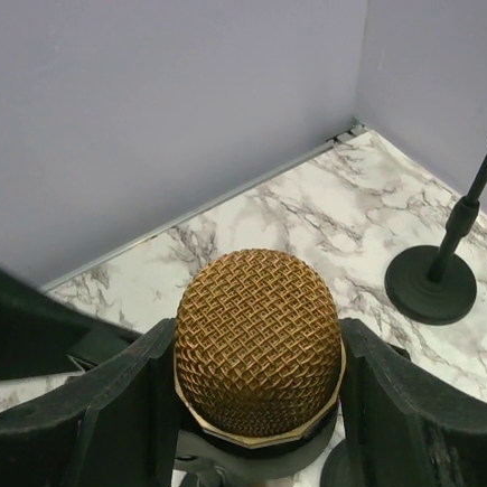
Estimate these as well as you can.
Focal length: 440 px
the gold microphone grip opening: 0.04 m
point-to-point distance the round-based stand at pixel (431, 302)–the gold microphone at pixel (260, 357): 0.46 m
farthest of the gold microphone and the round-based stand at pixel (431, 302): the round-based stand
